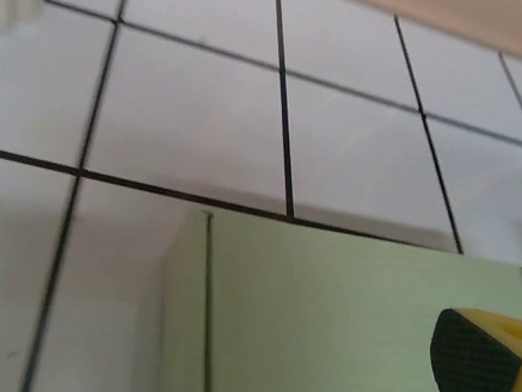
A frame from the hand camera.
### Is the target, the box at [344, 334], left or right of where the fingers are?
right

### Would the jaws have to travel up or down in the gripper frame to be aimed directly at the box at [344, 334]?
Down.

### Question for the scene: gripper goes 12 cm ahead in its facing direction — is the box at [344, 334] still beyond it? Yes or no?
No.

